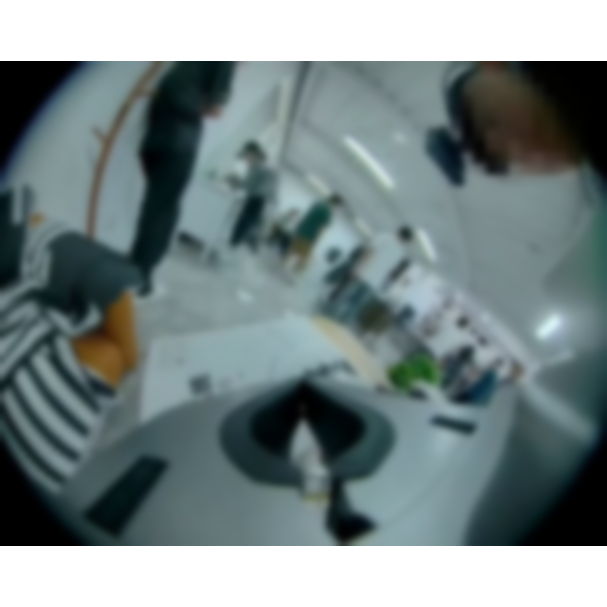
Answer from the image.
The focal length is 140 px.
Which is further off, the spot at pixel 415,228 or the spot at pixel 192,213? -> spot at pixel 415,228
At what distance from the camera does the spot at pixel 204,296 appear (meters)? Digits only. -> 1.09
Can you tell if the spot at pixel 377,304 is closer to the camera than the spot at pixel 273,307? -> no
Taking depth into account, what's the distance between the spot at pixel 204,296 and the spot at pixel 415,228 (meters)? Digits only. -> 4.95
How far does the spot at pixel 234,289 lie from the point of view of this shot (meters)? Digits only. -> 1.42
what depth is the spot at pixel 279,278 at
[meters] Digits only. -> 2.36
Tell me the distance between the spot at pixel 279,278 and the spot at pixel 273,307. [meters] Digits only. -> 0.91
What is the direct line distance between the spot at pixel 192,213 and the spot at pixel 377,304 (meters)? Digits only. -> 3.07
